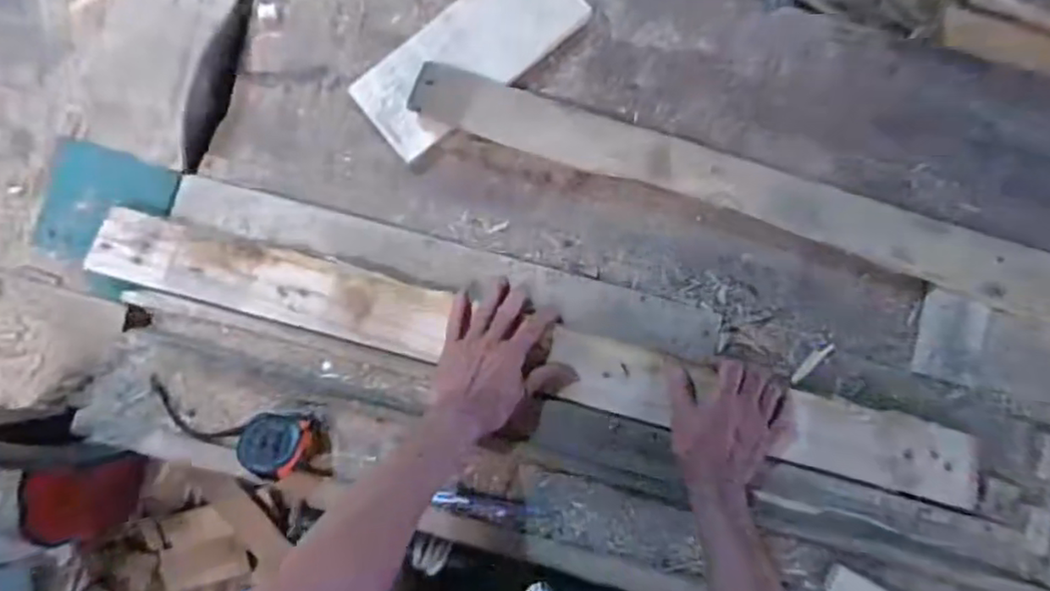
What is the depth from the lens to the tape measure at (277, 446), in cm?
63.4
